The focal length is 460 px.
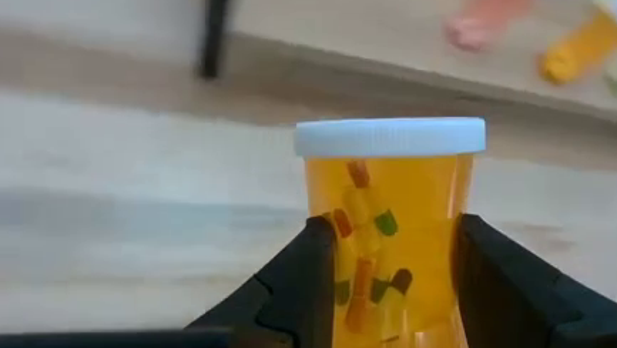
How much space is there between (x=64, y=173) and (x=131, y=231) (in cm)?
4.0

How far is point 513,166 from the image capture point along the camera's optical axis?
30.1cm

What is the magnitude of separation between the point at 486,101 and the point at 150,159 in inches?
8.58

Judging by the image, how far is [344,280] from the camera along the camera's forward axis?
97mm

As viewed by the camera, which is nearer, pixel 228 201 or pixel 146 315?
pixel 146 315

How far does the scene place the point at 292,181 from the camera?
9.90 inches

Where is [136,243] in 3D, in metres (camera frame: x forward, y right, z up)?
(0.221, -0.079, -0.032)

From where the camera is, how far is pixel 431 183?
0.294 ft

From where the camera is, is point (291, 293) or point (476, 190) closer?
point (291, 293)

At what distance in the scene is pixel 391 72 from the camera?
241 millimetres

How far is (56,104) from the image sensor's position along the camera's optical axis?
228 millimetres

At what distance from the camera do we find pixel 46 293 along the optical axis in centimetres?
20.6

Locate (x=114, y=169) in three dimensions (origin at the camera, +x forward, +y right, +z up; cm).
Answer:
(22.7, -9.2, 0.3)

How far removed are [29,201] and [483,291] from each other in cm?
20.3

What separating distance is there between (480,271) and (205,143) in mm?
185

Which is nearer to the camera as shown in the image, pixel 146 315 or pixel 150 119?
pixel 146 315

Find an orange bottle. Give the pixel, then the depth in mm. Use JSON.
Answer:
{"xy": [388, 241], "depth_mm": 92}

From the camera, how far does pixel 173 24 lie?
0.256 meters
